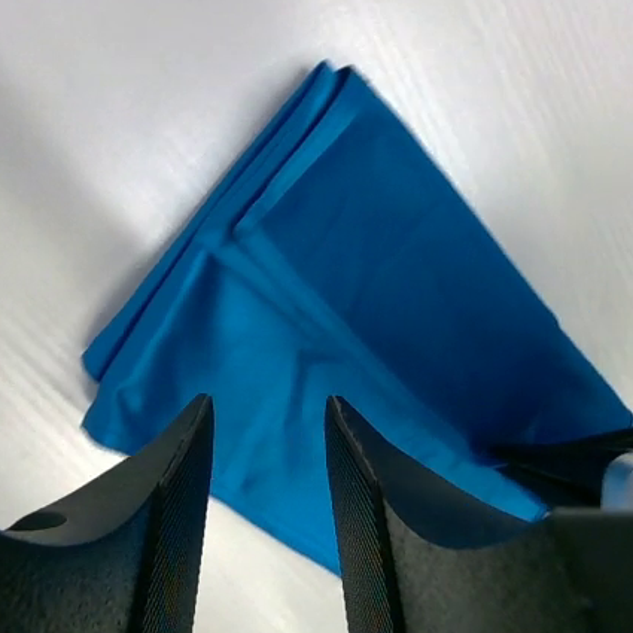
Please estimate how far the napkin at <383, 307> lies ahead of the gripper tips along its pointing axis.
Only counting the approach direction, the napkin at <383, 307> is forward of the fingertip plane by 8.9 cm.
